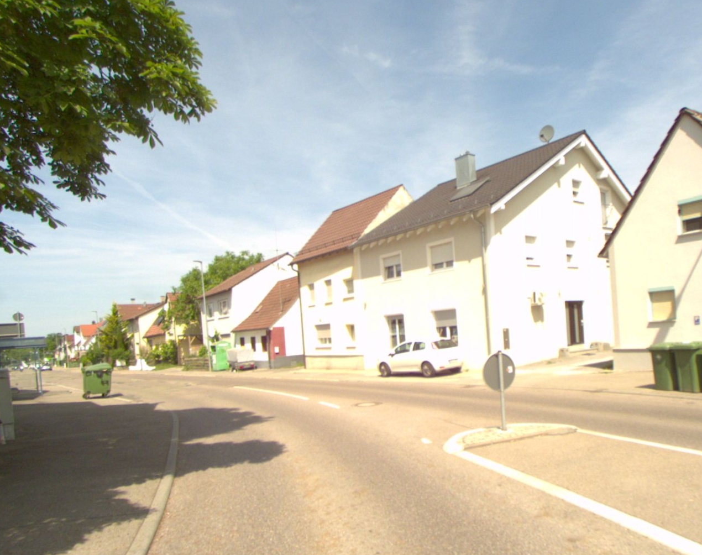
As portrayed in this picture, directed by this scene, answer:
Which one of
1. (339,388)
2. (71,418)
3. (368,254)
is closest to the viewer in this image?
(71,418)

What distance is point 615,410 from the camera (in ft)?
31.1

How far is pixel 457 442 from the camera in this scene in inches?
307

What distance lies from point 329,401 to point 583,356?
484 inches

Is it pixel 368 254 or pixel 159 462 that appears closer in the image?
pixel 159 462

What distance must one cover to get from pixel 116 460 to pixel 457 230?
14.9 meters

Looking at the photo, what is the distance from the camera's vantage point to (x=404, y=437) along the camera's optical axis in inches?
337

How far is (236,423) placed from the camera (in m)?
11.9

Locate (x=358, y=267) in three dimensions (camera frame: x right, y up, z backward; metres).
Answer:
(0.52, 0.44, -25.60)

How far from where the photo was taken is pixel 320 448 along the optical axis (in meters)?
8.27

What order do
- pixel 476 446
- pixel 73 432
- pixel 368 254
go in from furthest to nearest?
pixel 368 254
pixel 73 432
pixel 476 446

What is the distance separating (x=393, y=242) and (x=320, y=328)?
8.25m

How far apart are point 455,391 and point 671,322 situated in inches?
255

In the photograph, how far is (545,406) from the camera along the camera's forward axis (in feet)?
35.5

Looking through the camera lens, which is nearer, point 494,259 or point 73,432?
point 73,432

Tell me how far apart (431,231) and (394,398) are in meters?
8.83

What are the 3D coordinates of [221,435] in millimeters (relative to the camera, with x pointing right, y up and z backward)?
(-2652, -3305, -10415)

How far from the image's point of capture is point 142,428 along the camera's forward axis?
1229 centimetres

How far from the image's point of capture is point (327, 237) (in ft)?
98.3

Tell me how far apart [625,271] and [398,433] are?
32.6ft

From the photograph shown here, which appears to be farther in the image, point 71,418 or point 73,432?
point 71,418

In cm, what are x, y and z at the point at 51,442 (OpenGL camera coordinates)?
(-629, -353, -1093)

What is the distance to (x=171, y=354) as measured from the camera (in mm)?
51867
